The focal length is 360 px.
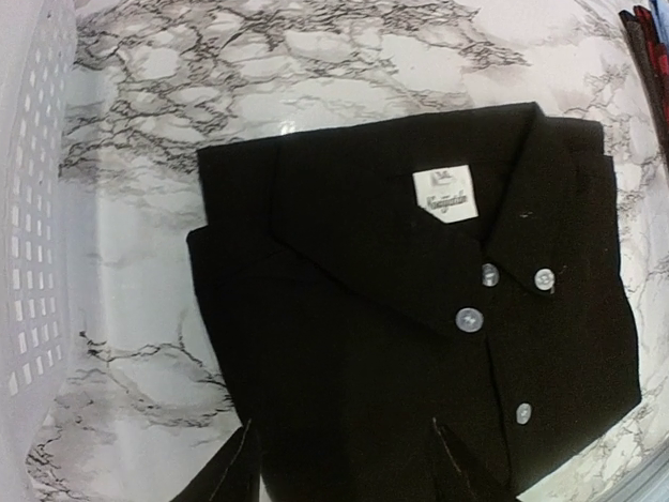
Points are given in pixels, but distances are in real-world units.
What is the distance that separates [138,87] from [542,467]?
312mm

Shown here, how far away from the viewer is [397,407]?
0.151 m

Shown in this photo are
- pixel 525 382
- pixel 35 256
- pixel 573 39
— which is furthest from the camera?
pixel 573 39

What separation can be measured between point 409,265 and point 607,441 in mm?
271

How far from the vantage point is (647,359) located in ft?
0.790

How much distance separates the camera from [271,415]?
0.457ft

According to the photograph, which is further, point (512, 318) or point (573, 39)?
point (573, 39)

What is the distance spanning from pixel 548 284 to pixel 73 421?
26.1 cm

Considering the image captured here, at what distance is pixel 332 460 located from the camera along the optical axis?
0.144 meters

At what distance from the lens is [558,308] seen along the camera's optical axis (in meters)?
0.175

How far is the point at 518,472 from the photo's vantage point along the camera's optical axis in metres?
0.157

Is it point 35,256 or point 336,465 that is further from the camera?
point 336,465

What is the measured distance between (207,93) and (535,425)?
25.2cm

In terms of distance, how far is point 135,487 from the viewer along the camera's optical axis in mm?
142

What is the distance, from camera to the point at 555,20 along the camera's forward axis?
0.243 meters

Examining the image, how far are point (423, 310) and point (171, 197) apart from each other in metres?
0.126

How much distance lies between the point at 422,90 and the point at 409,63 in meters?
0.020

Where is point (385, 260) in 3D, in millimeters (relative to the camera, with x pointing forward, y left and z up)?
(148, -21, -4)

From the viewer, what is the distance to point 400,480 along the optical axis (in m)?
0.149

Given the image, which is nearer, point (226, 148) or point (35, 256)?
point (35, 256)

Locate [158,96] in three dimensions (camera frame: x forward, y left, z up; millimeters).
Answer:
(162, 92, 80)

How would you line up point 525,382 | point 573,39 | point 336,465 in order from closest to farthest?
1. point 336,465
2. point 525,382
3. point 573,39

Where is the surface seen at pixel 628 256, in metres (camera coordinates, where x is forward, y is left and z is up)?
(0.238, -0.252, -0.004)
